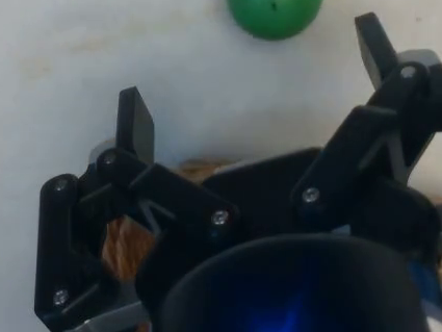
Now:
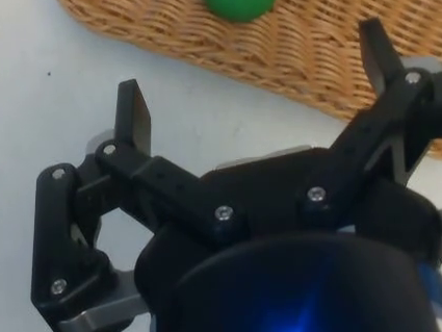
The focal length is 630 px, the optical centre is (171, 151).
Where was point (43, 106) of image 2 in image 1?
out of view
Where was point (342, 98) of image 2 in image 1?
out of view
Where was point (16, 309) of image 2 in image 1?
out of view
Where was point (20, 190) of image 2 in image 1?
out of view
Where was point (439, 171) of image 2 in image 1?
out of view
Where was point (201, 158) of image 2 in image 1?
out of view
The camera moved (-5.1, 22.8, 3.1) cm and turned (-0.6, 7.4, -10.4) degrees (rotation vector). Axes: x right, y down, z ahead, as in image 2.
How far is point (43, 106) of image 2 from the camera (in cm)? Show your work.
Match in image 1: out of view, so can't triangulate
Depth ≈ 45.1 cm
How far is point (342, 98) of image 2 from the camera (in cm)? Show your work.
Match in image 1: out of view, so can't triangulate
Depth ≈ 36.2 cm
